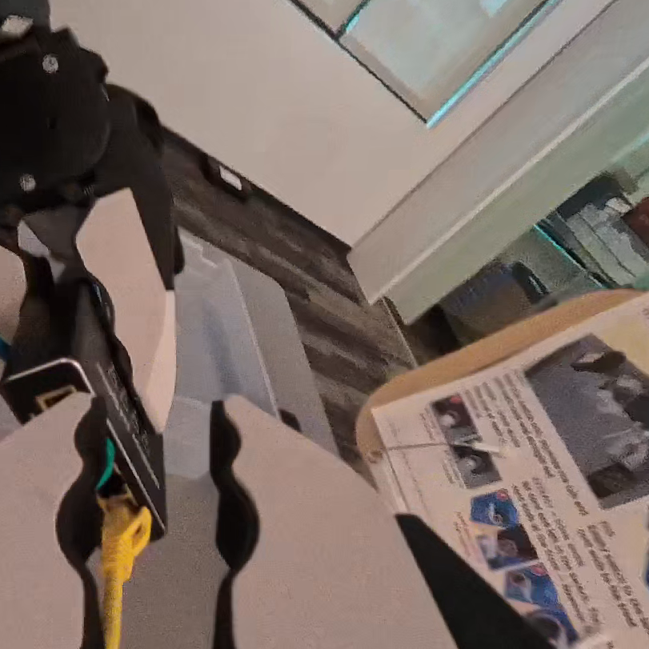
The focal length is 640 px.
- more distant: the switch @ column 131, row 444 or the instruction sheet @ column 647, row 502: the instruction sheet
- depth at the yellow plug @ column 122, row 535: 195 millimeters
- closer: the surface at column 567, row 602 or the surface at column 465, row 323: the surface at column 567, row 602
